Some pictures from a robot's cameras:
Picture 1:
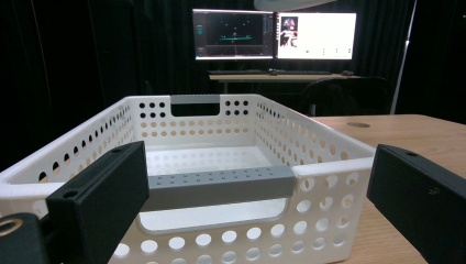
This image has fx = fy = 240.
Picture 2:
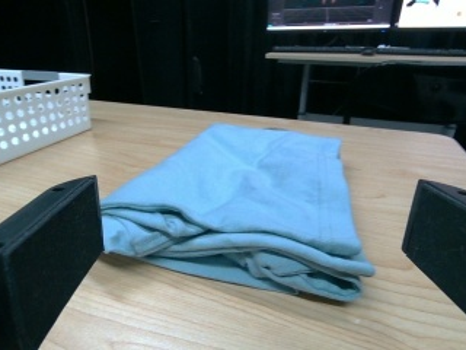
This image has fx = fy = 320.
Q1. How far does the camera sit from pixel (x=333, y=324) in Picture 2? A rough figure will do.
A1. Depth: 17 centimetres.

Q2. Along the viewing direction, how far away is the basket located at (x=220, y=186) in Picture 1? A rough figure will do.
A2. I'd estimate 12 centimetres.

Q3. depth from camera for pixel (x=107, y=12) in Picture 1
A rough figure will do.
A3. It's roughly 133 centimetres from the lens.

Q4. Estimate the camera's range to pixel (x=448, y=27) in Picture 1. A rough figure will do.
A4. It's roughly 195 centimetres from the lens.

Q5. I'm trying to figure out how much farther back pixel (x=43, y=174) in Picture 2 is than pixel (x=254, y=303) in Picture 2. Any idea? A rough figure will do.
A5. Pixel (x=43, y=174) in Picture 2 sits 15 centimetres further back.

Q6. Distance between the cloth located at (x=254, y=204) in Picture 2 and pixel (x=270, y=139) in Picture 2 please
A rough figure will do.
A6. It's about 13 centimetres.

